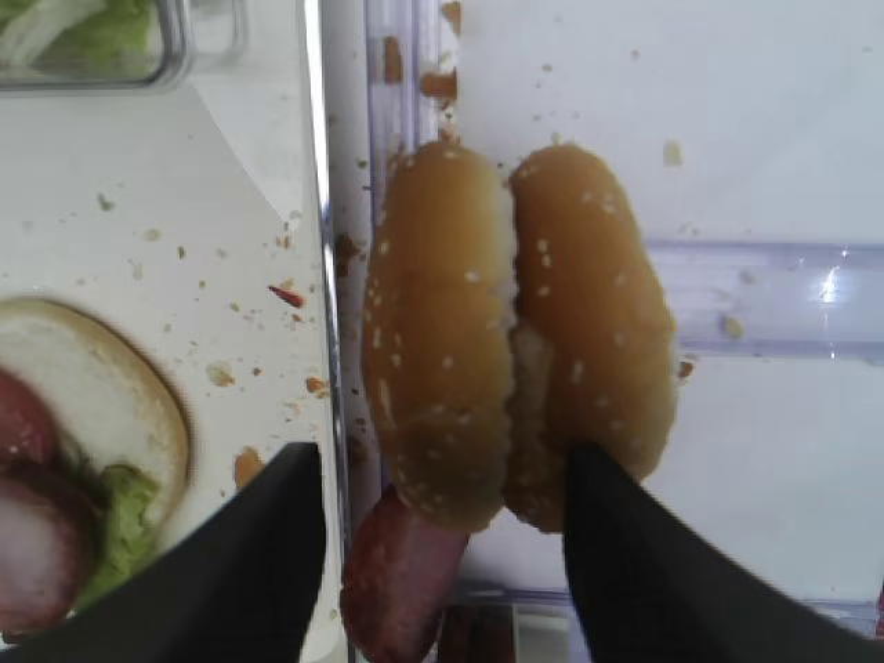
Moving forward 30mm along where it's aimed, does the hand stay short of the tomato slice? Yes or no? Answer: yes
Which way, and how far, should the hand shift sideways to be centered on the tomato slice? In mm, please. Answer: 122mm to the left
